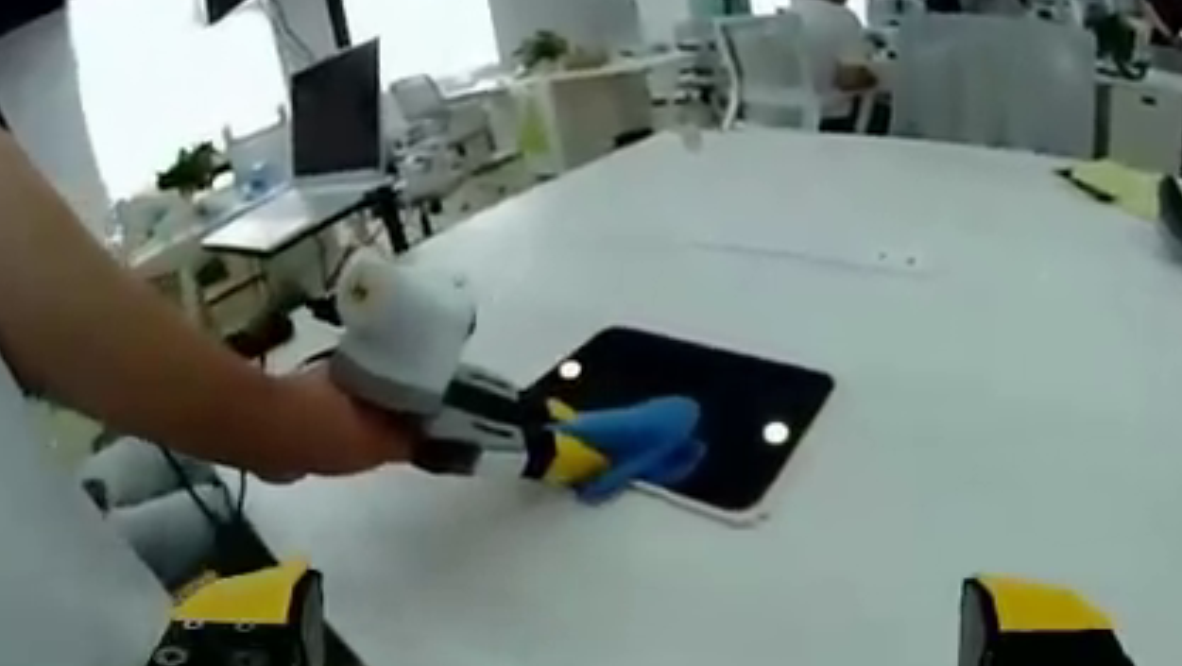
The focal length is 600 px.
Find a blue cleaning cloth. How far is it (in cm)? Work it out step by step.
Location: (650, 443)
Edges: (625, 406), (642, 481)
Size in the image = √((642 - 625)² + (481 - 406)²) = 77 px
Physical size ≈ 5.1 cm
Distance = focal length · physical size / size in the image = 600 · 5.1 / 77 = 39.7 cm
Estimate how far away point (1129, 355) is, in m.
0.374
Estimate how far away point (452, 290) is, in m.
0.313
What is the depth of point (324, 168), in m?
1.001
